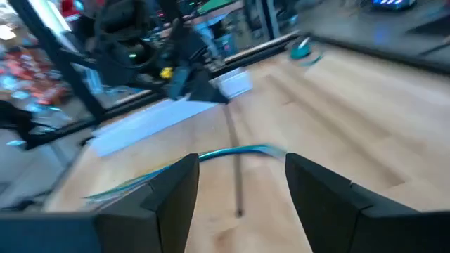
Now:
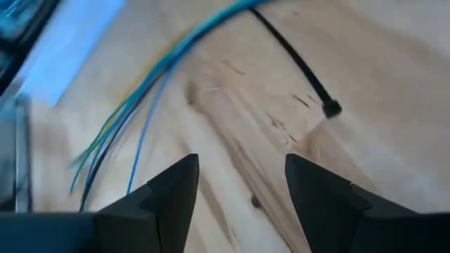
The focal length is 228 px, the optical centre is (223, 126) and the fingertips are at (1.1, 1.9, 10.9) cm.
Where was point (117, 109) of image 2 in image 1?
[138, 177]
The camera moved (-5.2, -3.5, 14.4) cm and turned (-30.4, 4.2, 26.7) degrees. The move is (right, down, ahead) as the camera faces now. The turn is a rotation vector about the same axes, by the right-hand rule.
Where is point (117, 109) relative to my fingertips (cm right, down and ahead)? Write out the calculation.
In image 1: (138, 177)
Lens distortion: small, but the parallax is too slight for a reliable depth
Depth ≈ 27.3 cm
Right of the camera = (x − centre x) × depth / focal length = (117 − 223) × 27.3 / 228 = -12.7 cm
Down from the camera = (y − centre y) × depth / focal length = (109 − 126) × 27.3 / 228 = -2.0 cm
From the fingertips = (right, down, depth) − fingertips = (-12.7, -2.0, 27.3) − (1.1, 1.9, 10.9) = (-13.8, -3.9, 16.4) cm
Between the fingers? no
